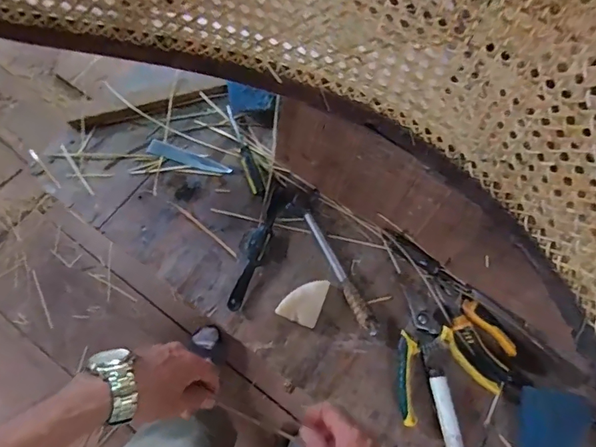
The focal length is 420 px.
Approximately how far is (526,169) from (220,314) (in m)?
0.431

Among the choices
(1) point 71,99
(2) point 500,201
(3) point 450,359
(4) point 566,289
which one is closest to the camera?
(4) point 566,289

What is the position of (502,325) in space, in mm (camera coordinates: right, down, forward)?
(292, 146, 602)

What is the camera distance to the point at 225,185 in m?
0.679

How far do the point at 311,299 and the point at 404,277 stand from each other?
0.148 metres

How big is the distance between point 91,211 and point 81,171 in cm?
7.8

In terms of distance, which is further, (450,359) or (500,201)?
(450,359)

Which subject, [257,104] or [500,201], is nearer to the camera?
[500,201]

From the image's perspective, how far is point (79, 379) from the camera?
1.310 feet

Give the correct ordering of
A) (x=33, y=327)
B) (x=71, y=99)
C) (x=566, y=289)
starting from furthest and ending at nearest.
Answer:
(x=71, y=99) > (x=33, y=327) > (x=566, y=289)

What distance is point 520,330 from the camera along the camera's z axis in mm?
602

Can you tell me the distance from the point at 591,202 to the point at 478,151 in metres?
0.124

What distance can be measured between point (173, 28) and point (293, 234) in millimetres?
321

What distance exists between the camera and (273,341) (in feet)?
1.971

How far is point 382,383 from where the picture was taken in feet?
1.928

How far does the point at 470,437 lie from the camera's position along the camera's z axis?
564 mm

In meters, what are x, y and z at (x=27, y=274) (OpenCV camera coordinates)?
(-0.859, 0.162, 1.339)

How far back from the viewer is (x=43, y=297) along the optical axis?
4.290ft

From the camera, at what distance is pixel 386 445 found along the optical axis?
56.1cm

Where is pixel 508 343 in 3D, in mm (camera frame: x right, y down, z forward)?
(292, 167, 586)

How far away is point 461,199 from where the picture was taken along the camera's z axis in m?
0.522

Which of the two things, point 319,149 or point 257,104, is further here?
point 257,104

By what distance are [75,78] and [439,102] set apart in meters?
1.580
